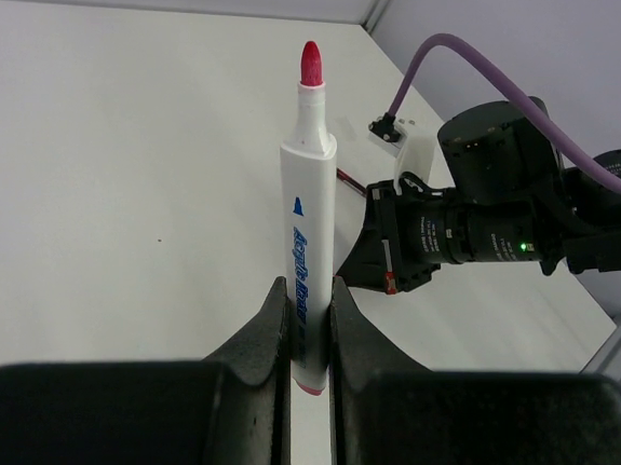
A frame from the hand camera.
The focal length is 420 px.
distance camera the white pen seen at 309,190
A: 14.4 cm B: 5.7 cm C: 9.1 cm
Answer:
C
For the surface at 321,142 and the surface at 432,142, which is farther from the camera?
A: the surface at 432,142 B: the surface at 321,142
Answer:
A
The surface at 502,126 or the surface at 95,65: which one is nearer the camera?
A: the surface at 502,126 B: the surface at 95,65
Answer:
A
